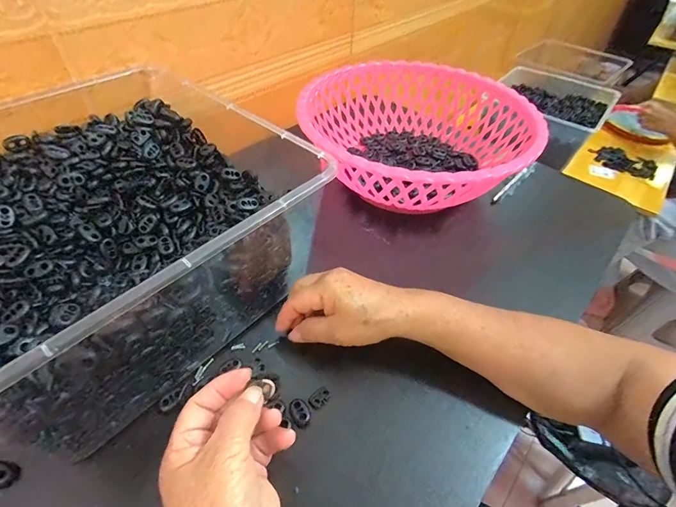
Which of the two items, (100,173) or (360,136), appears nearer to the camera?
(100,173)

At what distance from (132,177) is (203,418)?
0.255m

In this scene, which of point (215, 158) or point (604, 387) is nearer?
point (604, 387)

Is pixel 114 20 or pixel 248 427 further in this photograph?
pixel 114 20

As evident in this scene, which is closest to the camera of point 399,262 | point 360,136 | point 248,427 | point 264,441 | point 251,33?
point 248,427

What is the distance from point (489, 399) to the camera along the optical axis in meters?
0.312

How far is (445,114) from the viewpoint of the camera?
55.7 centimetres

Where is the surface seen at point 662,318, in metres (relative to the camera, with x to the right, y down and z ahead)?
(0.914, 0.183, 1.015)

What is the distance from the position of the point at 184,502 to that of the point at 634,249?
1120mm

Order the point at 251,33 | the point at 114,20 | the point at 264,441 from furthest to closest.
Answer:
the point at 251,33 → the point at 114,20 → the point at 264,441

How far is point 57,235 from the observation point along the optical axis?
0.319 metres

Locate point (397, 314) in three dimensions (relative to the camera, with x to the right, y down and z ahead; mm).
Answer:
(49, 50, 295)

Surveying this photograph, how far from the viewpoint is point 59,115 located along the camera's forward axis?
37.3cm

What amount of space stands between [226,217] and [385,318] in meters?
0.175

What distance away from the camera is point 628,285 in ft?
3.922

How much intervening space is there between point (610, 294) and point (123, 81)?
1294 mm

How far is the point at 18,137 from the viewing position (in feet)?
1.137

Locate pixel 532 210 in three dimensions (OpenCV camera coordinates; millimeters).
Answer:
(516, -115, 955)

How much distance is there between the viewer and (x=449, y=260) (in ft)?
3.843

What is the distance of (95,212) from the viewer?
34.5cm

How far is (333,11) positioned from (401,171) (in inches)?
15.07

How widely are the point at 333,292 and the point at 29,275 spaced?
0.250m

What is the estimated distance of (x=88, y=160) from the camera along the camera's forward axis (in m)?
0.353
